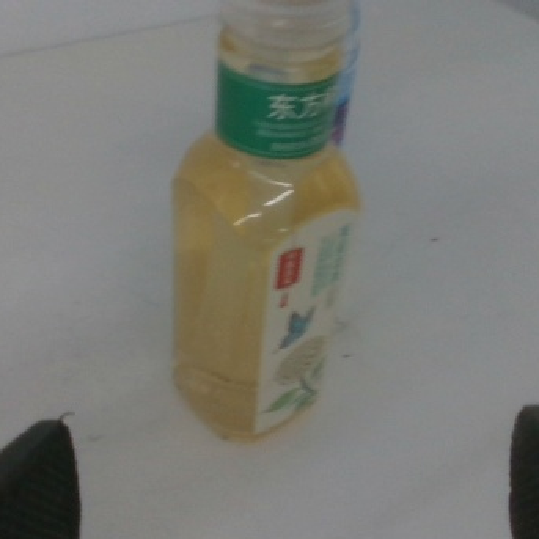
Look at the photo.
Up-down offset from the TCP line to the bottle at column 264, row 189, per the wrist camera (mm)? 13 mm up
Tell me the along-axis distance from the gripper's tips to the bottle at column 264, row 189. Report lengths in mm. about 128 mm
